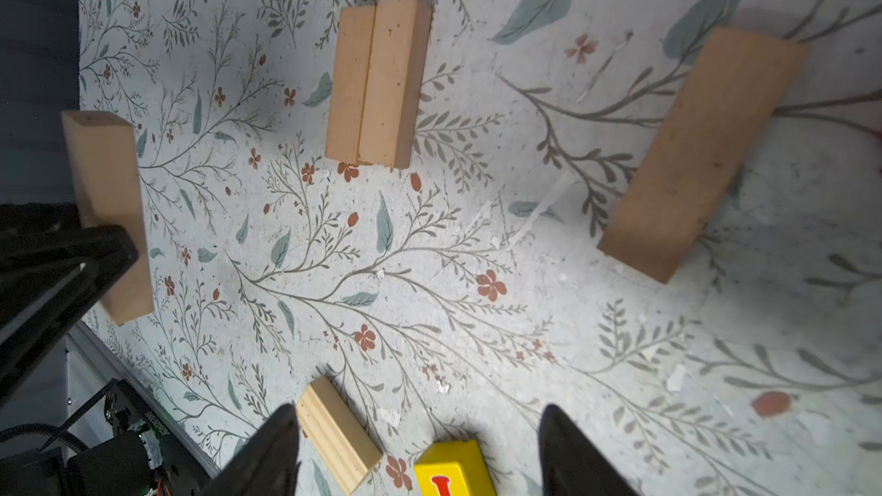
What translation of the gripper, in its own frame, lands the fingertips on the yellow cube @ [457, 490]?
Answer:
1.8cm right; 9.2cm down; 3.3cm forward
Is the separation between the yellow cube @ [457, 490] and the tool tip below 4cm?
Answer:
no
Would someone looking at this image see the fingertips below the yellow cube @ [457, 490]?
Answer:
no
